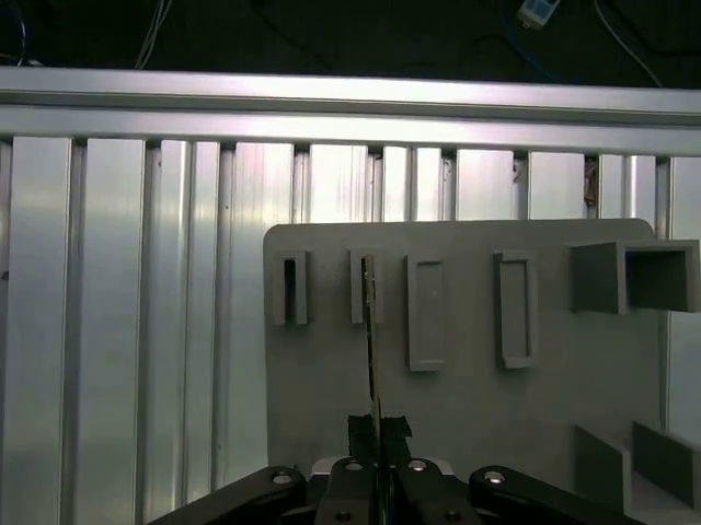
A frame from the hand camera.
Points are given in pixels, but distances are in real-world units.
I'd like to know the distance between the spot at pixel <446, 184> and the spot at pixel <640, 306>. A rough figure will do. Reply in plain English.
The spot at pixel <640, 306> lies at a distance from the spot at pixel <446, 184> of about 0.12 m.
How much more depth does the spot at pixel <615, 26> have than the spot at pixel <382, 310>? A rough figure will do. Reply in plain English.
From the viewpoint, the spot at pixel <615, 26> is farther than the spot at pixel <382, 310> by approximately 0.88 m.
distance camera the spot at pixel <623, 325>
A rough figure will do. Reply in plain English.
The spot at pixel <623, 325> has a depth from the camera of 0.23 m.
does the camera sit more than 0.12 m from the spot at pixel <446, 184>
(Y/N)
Y
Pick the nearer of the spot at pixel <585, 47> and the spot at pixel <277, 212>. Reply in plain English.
Of the two, the spot at pixel <585, 47> and the spot at pixel <277, 212>, the one nearest the camera is the spot at pixel <277, 212>.
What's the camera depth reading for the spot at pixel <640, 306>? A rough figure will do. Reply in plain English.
The depth of the spot at pixel <640, 306> is 0.22 m.
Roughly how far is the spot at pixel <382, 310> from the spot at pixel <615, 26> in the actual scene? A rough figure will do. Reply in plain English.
Measured point to point, the spot at pixel <382, 310> and the spot at pixel <615, 26> are 1.27 m apart.
